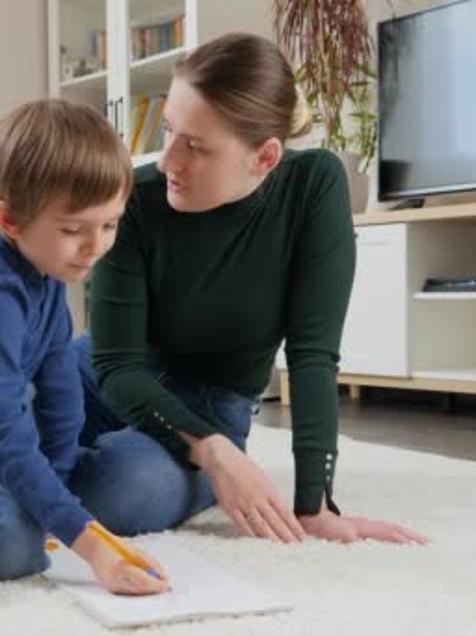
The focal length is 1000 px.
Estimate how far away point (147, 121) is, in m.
3.348
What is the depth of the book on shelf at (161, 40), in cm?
329.5
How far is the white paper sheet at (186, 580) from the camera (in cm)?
99.0
